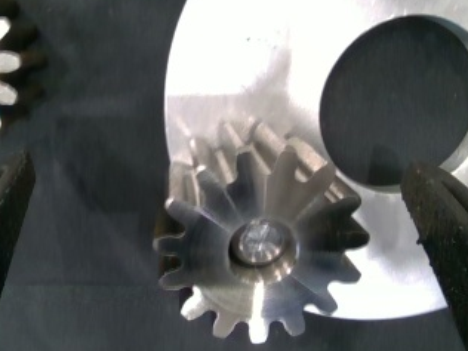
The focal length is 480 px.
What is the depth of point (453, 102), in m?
0.142
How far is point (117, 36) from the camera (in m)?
0.131
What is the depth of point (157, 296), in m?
0.156
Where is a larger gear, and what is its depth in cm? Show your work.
Location: (262, 206)
Edge pixels: (245, 322), (282, 139)
Apparent span = √((282 − 245)² + (322 − 139)²) = 187 px
True span ≈ 4.5 cm
Depth = focal length × true span / apparent span = 480 × 4.5 / 187 = 11.6 cm
